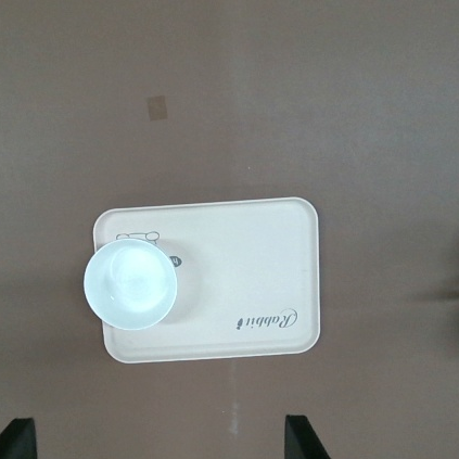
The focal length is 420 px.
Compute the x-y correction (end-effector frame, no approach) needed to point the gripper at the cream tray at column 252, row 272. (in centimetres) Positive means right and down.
(10, -1)

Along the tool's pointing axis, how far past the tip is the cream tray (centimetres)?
42

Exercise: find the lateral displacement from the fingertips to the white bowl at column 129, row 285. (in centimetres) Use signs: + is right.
-7

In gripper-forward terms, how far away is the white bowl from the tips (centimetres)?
41

